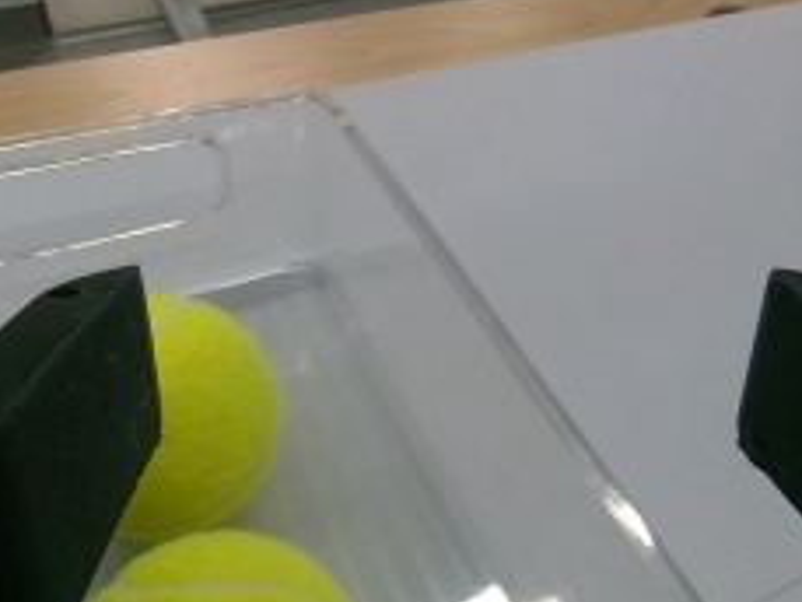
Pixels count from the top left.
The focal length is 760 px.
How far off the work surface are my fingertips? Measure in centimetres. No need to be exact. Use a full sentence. The fingertips are 13 cm off the work surface.
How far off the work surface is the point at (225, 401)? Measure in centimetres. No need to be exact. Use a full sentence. Relative to the work surface, the height of the point at (225, 401) is 5 cm.
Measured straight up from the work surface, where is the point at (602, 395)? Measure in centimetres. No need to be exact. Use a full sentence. The point at (602, 395) is 0 cm above the work surface.
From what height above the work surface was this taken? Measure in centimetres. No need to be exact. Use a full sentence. The lens's height over the work surface is 21 cm.
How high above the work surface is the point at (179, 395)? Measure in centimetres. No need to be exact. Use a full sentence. Measured up from the work surface, the point at (179, 395) is at 5 cm.
